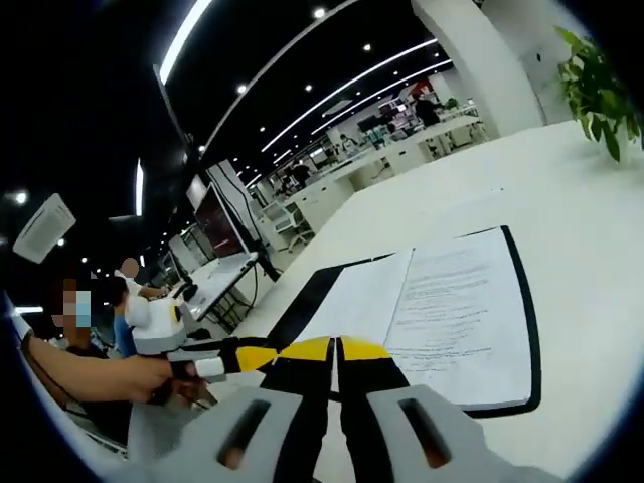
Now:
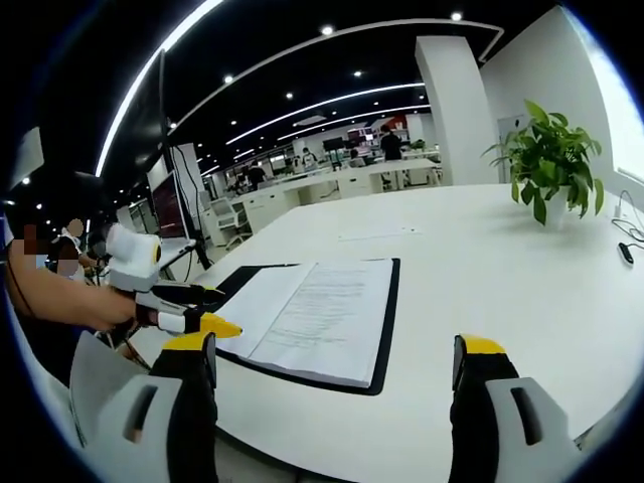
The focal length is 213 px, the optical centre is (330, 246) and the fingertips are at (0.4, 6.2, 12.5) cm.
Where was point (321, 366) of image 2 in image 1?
[470, 393]
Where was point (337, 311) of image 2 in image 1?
[466, 309]
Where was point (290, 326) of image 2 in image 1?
[411, 342]
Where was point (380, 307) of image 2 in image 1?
[515, 294]
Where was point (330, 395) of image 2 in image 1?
[485, 427]
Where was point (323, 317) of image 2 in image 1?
[451, 321]
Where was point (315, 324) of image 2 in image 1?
[444, 333]
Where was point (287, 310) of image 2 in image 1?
[399, 319]
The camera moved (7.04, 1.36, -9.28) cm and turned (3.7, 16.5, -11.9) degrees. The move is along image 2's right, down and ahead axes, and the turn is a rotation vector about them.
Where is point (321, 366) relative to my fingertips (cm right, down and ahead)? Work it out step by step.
Same point in image 1: (470, 393)
Lens distortion: too large to triangulate
Depth by eye ≈ 24.3 cm
Right of the camera ≈ -1.2 cm
Down from the camera ≈ 15.5 cm
From the fingertips = (right, down, depth) − fingertips = (-1.2, 15.5, 24.3) − (0.4, 6.2, 12.5) = (-1.6, 9.3, 11.8) cm
Would closing now pinch that exact spot? no
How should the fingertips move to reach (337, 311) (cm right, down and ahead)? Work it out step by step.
Same point in image 1: (466, 309)
Lens distortion: too large to triangulate
Depth by eye ≈ 34.1 cm
Right of the camera ≈ 1.2 cm
Down from the camera ≈ 10.8 cm
From the fingertips = (right, down, depth) − fingertips = (1.2, 10.8, 34.1) − (0.4, 6.2, 12.5) = (0.8, 4.6, 21.6) cm
Would closing now pinch that exact spot? no
